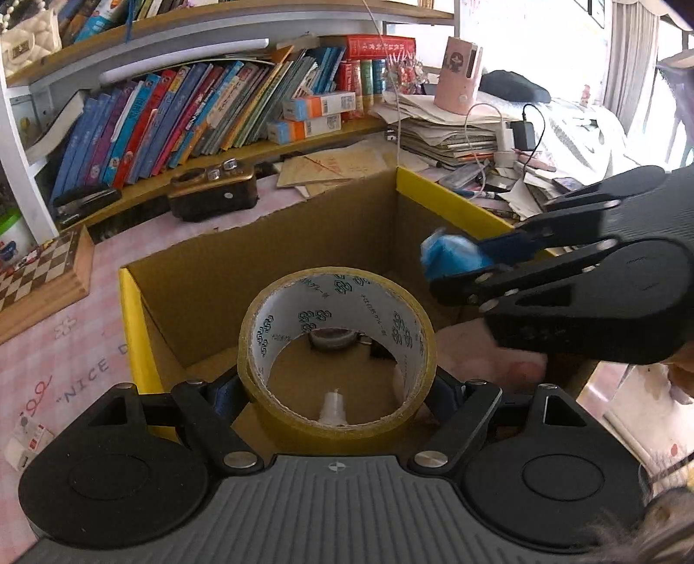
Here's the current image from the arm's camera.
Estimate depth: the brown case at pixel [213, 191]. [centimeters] 42.5cm
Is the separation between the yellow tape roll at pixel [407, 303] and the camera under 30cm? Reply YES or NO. YES
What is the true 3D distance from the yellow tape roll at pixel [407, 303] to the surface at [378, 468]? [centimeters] 8.7cm
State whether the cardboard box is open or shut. The cardboard box is open.
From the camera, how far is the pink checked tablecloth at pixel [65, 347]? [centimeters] 27.6cm
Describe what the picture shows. A black gripper holds a roll of yellowish tape in front of an open cardboard box on a cluttered table, while another black gripper holds a blue and white item and shelves of books stand behind.
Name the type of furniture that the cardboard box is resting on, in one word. Table
